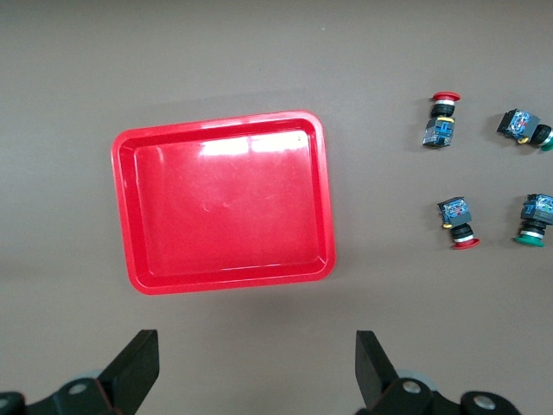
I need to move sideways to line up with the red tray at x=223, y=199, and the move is eight centimetres left.
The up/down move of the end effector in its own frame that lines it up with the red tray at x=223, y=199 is five centimetres up.
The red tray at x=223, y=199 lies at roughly fifty-five centimetres from the camera.
